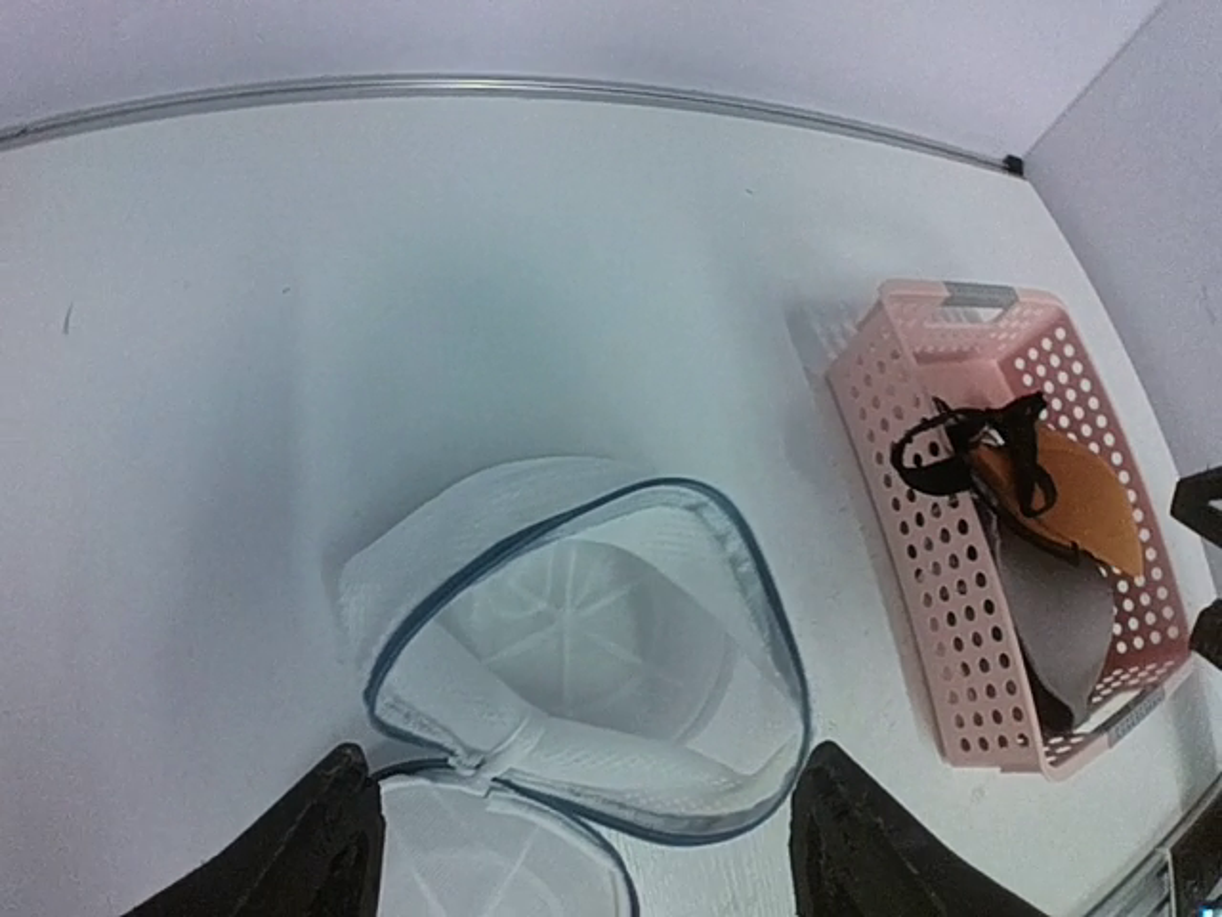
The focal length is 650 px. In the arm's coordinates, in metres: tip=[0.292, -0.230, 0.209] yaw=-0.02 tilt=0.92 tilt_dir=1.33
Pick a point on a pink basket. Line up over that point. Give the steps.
Pink basket: at (978, 673)
Where the gripper would land: (484, 757)
Offset right in the image ≈ 0.251 m
Offset up in the image ≈ 0.025 m
Image right, in the arm's axes = (cos(yaw), sin(yaw)) = (cos(-0.02), sin(-0.02)) = (1.000, -0.020)
Image up, in the arm's axes = (-sin(yaw), cos(yaw)) = (0.020, 1.000)
Move = offset right × image right + offset up × image up = 0.251 × (1.000, -0.020) + 0.025 × (0.020, 1.000) = (0.252, 0.020) m
Goal = tip + move = (0.292, -0.230) + (0.252, 0.020) = (0.544, -0.210) m
Distance to move = √(0.252² + 0.020²) = 0.253 m
Lined up to begin with (within 0.02 m)? 0.253 ≥ 0.02, so no
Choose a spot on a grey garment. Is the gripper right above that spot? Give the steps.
Grey garment: at (1062, 610)
Where the gripper would land: (484, 757)
Offset right in the image ≈ 0.317 m
Offset up in the image ≈ 0.053 m
Image right, in the arm's axes = (cos(yaw), sin(yaw)) = (cos(-0.02), sin(-0.02)) = (1.000, -0.020)
Image up, in the arm's axes = (-sin(yaw), cos(yaw)) = (0.020, 1.000)
Move = offset right × image right + offset up × image up = 0.317 × (1.000, -0.020) + 0.053 × (0.020, 1.000) = (0.318, 0.047) m
Goal = tip + move = (0.292, -0.230) + (0.318, 0.047) = (0.610, -0.183) m
Distance to move = √(0.318² + 0.047²) = 0.321 m
Lined up (within 0.02 m)? 0.321 ≥ 0.02, so no
